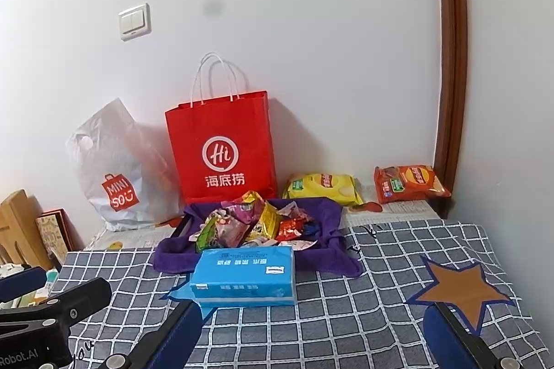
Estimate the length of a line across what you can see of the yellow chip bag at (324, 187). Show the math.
True size ≈ 17.6 cm
Endpoints: (288, 182), (359, 192)
Size in the image = √((359 − 288)² + (192 − 182)²) = 72 px
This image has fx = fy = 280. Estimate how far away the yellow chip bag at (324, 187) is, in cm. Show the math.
Depth = focal length × true size / size in the image = 280 × 17.6 / 72 = 68.4 cm
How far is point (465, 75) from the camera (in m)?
0.573
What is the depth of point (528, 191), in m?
0.434
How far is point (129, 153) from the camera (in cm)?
52.5
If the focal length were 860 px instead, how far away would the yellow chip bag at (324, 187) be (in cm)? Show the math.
Depth = focal length × true size / size in the image = 860 × 17.6 / 72 = 210.2 cm
